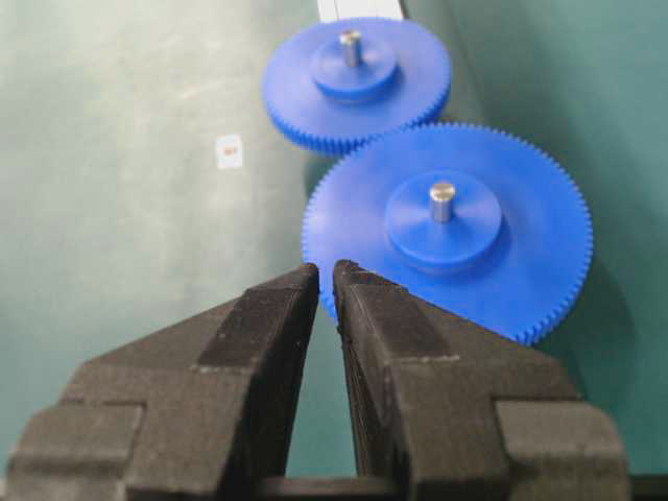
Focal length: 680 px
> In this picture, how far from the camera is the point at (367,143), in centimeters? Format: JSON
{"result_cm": 38.8}
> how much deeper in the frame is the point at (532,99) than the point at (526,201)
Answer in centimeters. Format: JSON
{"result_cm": 10.9}
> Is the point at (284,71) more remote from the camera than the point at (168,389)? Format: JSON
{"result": true}
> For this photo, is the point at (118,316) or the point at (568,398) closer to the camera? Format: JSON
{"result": "point at (568,398)"}
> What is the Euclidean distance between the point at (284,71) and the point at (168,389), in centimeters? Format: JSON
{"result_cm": 37.7}
